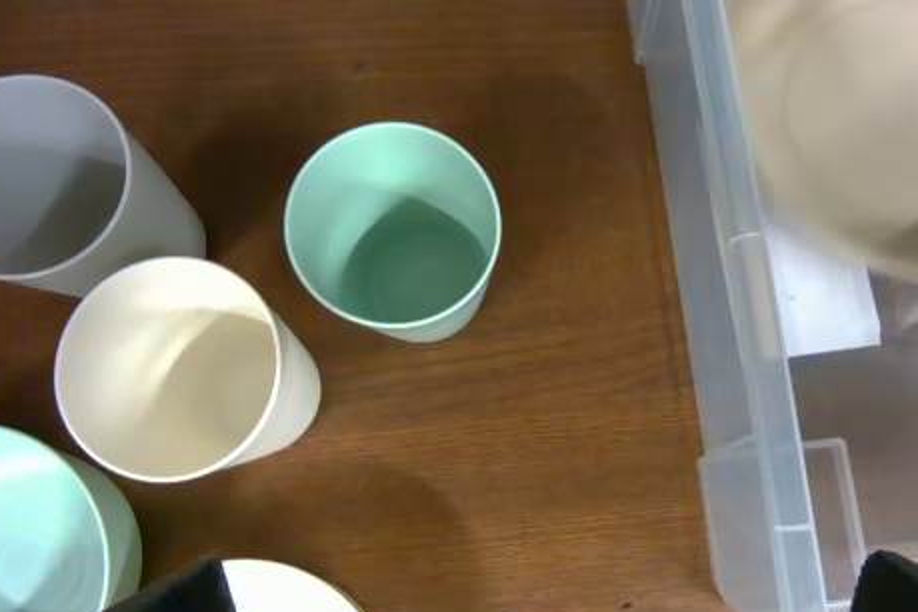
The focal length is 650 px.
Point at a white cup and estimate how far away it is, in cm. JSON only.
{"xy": [187, 373], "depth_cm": 28.5}
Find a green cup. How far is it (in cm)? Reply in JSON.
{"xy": [393, 217], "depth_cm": 29.7}
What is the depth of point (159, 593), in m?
0.079
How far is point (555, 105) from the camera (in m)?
0.335
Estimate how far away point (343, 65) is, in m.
0.333
